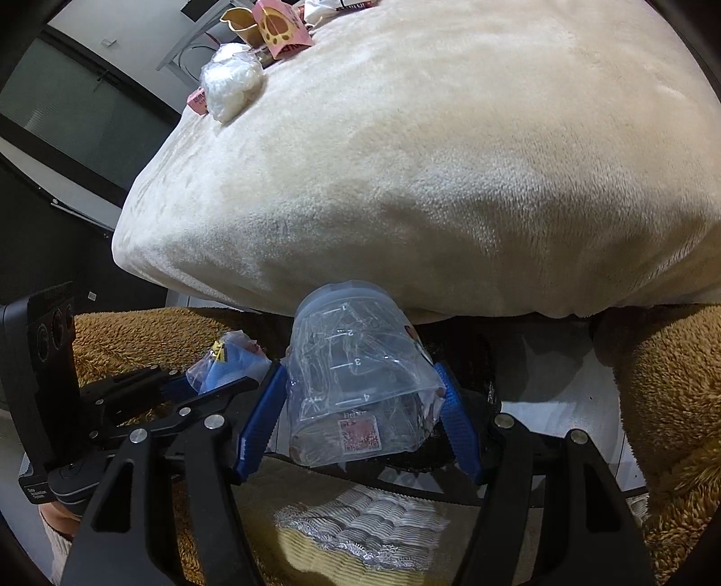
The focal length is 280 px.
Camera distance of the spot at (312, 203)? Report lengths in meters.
~0.117 meters

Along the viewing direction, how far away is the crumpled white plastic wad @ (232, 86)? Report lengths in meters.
~0.137 meters

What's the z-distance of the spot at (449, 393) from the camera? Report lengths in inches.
~3.7 inches

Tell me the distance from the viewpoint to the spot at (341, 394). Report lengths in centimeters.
~9.3 centimeters

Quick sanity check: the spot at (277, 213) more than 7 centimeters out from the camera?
yes

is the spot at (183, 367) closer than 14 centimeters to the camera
no

